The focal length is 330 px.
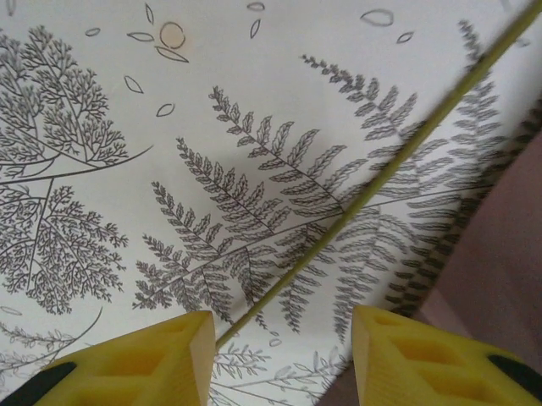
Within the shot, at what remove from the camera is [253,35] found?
0.310ft

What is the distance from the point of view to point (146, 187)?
11.4 centimetres

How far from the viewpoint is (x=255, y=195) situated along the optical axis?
11.1 centimetres

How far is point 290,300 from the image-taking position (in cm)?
12.4

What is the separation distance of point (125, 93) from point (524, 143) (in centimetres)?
12.3

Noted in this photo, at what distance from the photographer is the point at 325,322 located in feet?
0.411

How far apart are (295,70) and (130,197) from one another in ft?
0.230

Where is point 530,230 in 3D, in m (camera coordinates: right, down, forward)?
(0.077, 0.008, 0.098)

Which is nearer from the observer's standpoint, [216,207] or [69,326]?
[216,207]

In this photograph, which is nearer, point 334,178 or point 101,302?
point 334,178

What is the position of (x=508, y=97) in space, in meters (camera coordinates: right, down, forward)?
(0.067, -0.030, 0.094)

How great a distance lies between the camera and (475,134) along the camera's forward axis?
98 mm

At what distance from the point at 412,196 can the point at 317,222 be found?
1.25 inches

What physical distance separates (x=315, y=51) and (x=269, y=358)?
11.5 cm

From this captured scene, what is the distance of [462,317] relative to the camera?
11.3cm

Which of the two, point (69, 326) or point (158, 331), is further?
point (69, 326)

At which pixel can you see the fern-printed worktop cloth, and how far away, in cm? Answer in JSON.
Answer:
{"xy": [128, 169], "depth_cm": 11.2}

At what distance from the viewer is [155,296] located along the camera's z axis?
0.129m
